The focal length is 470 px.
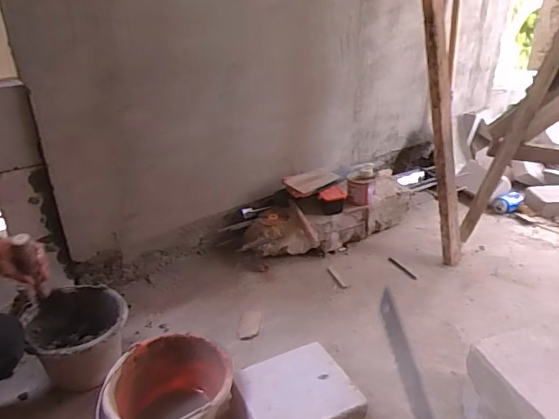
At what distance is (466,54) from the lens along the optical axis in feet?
6.601

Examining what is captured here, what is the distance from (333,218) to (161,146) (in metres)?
0.591

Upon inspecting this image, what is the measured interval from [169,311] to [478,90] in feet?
5.660

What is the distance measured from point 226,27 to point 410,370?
3.597 feet

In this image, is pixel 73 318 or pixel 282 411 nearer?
pixel 282 411

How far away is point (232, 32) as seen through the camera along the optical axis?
1.356 metres

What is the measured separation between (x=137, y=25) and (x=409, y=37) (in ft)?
3.368

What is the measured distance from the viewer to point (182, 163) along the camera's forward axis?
142.5 cm

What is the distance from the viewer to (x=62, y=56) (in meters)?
1.133

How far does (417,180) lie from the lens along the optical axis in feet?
6.183

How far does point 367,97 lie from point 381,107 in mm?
101

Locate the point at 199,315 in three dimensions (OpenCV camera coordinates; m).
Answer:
(-0.225, 0.300, 1.315)

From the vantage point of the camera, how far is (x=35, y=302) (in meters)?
1.156

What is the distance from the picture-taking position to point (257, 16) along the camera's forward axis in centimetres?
136.3

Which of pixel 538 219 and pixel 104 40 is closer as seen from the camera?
pixel 104 40

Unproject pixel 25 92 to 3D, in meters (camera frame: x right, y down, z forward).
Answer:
(-0.645, -0.297, 1.188)

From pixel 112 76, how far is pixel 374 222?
3.141 ft

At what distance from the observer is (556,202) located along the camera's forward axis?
5.765 feet

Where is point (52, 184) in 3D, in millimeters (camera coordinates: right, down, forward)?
(-599, -64, 1230)

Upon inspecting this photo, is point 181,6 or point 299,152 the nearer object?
point 181,6

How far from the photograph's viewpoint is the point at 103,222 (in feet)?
4.728

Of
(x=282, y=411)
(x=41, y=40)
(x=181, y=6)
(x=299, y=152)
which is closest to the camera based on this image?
(x=282, y=411)

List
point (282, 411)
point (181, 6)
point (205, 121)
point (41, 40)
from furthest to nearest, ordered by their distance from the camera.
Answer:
1. point (205, 121)
2. point (181, 6)
3. point (41, 40)
4. point (282, 411)
